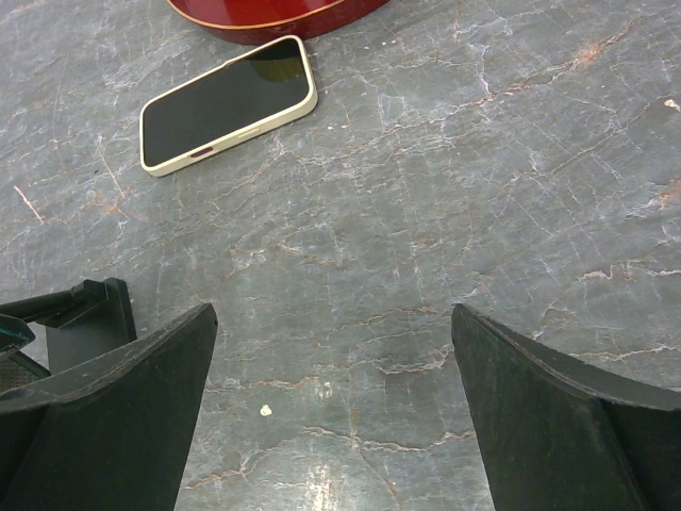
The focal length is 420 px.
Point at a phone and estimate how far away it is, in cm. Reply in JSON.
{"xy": [263, 89], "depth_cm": 31.4}
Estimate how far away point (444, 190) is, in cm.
25.5
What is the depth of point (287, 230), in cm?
28.1
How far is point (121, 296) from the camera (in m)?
0.30
